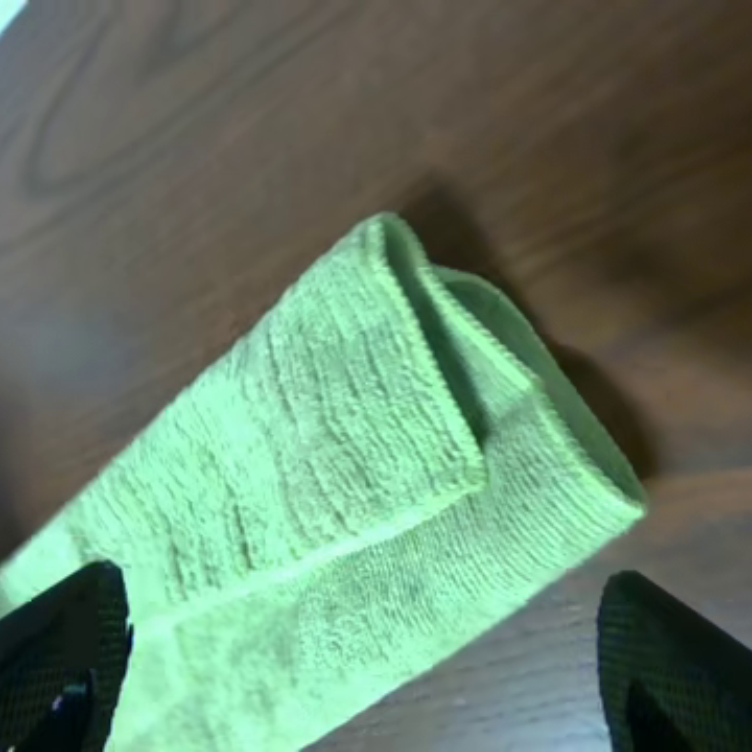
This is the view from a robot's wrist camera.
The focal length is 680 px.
What's the sideways correction so the jaws line up with the light-green cloth @ (377, 479)?
-> right: 4 mm
Would the light-green cloth @ (377, 479) remain out ahead of the end effector after it moves 54 mm forward?
[A] No
[B] Yes
-> B
